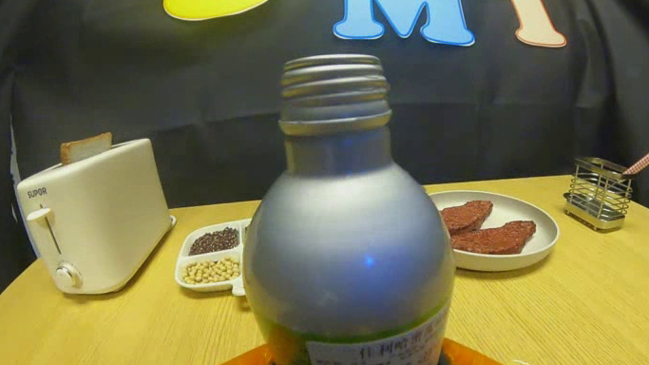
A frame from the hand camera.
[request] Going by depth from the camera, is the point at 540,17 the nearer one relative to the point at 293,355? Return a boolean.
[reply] False
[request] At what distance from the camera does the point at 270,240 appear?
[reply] 3.1 inches
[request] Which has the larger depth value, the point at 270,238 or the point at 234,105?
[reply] The point at 234,105
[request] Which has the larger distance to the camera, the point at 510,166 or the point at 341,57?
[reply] The point at 510,166
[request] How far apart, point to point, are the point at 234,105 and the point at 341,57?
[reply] 23.1 inches
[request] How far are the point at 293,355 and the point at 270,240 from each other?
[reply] 1.7 inches
